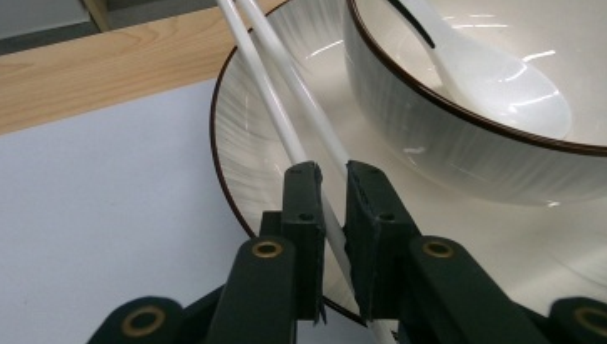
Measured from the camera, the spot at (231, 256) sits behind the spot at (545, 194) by 0.043m.
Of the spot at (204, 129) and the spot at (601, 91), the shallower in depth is the spot at (601, 91).
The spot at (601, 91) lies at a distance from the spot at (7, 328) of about 0.226m.
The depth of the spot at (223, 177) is 0.119m.
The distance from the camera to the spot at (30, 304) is 0.128m.
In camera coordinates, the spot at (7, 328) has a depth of 0.124m.
